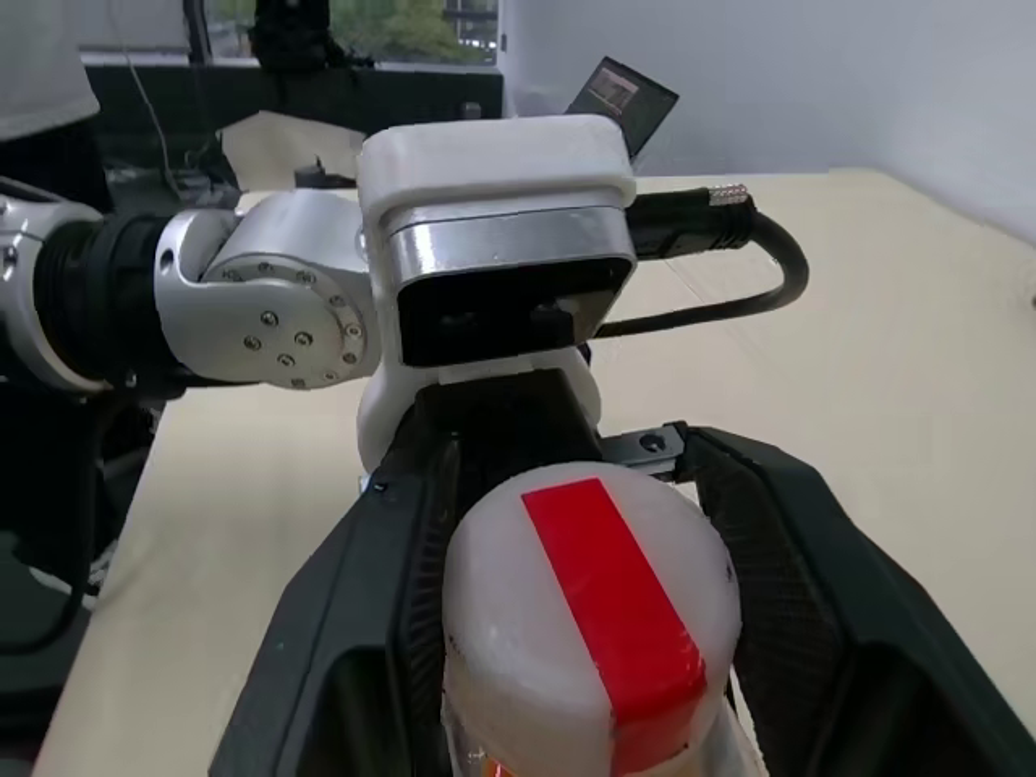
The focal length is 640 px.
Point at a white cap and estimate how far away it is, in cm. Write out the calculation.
Location: (591, 611)
Edges: (444, 619), (738, 619)
Apparent size = 738 - 444 = 294 px
Real size: about 3.5 cm
Depth = focal length * real size / apparent size = 640 * 3.5 / 294 = 7.6 cm
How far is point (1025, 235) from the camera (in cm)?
62.0
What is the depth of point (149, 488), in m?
0.323
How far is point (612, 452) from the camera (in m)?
0.130
